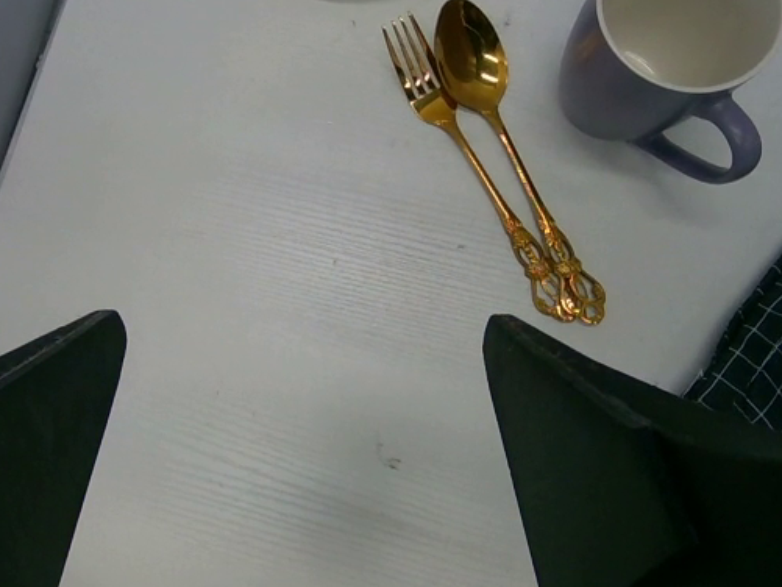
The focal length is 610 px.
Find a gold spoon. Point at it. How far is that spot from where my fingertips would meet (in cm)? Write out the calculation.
Where the fingertips would meet: pixel (303, 325), depth ~ 14.9 cm
Gold spoon: pixel (469, 49), depth ~ 35.1 cm
Ahead = object depth - fingertip depth = 35.1 - 14.9 = 20.2 cm
Right of the fingertips ~ 8.8 cm
Down from the fingertips ~ -13.6 cm
Total distance = sqrt(ahead**2 + right**2 + down**2) = sqrt(20.2**2 + 8.8**2 + (-13.6)**2) = 25.9 cm
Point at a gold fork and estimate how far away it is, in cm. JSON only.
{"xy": [434, 105], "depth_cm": 37.0}
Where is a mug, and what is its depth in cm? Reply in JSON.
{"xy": [678, 25], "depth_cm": 31.5}
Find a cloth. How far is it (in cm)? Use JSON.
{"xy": [767, 373], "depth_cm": 32.4}
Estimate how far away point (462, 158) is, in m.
0.367
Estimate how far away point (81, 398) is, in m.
0.123
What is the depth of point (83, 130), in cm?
39.1
